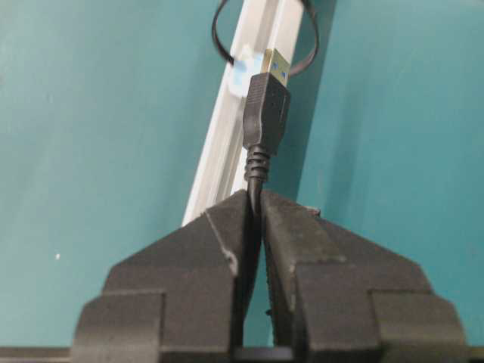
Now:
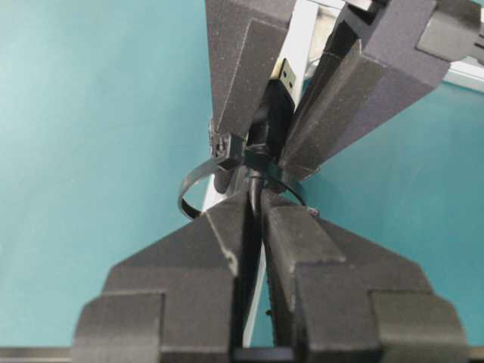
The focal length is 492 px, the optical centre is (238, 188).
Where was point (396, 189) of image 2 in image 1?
[394, 68]
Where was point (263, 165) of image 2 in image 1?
moved
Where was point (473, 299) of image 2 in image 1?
[460, 159]
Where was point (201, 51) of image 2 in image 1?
out of view
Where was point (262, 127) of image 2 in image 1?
moved
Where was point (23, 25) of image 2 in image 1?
out of view
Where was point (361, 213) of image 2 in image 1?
[364, 86]
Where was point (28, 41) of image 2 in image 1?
out of view
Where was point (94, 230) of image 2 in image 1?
[134, 88]
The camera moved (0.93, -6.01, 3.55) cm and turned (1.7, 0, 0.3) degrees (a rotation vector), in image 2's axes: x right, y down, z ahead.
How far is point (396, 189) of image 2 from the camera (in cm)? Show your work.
In image 1: (394, 68)
Lens distortion: small
Without the rotation = (394, 68) rotated by (-1.7, 0, -0.3) degrees = (392, 83)
Parallax in y = 83 - 189 = -106 px
Pixels from centre = 83 - 188 = -105 px
Depth = (focal length * move down - pixels from centre * move ahead) / parallax = (492 * (-6.01) - (-105) * 3.55) / (-106) = (-2956.92 - (-372.75)) / (-106) = -2584.17 / (-106) = 24.4 cm
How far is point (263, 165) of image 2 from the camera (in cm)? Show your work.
In image 1: it moved, so can't triangulate
Estimated depth: about 15.6 cm
